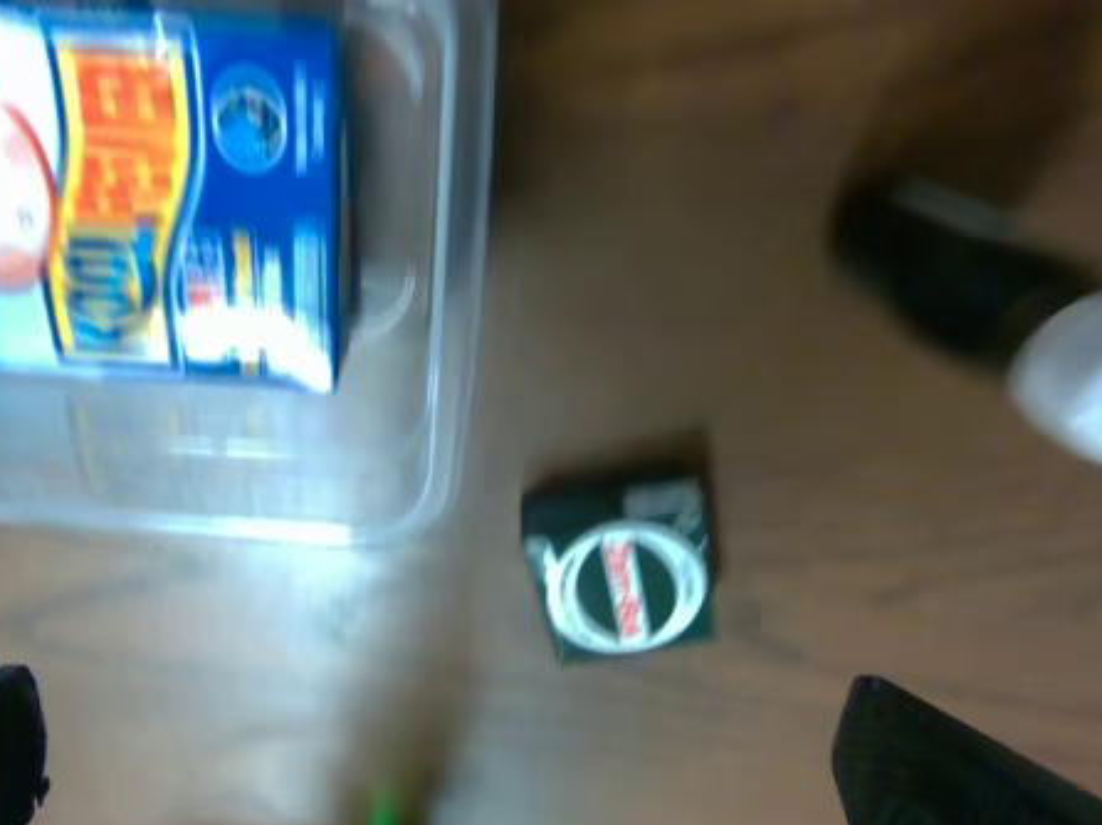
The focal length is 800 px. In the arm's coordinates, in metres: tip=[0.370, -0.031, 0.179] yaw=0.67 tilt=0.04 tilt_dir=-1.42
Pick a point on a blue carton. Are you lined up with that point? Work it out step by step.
Blue carton: pixel (129, 134)
Where the gripper would land: (451, 290)
Gap right in the image ~ -0.088 m
Gap up in the image ~ 0.051 m
Image right, in the arm's axes = (cos(yaw), sin(yaw)) = (cos(0.67), sin(0.67)) = (0.784, 0.621)
Image up, in the arm's axes = (-sin(yaw), cos(yaw)) = (-0.621, 0.784)
Move = gap right * image right + gap up * image up = -0.088 * (0.784, 0.621) + 0.051 * (-0.621, 0.784) = (-0.101, -0.015) m
New position = tip + move = (0.370, -0.031) + (-0.101, -0.015) = (0.269, -0.046) m
Distance to move = sqrt((-0.101)**2 + (-0.015)**2) = 0.102 m
Lined up (within 0.02 m)? 0.102 >= 0.02, so no
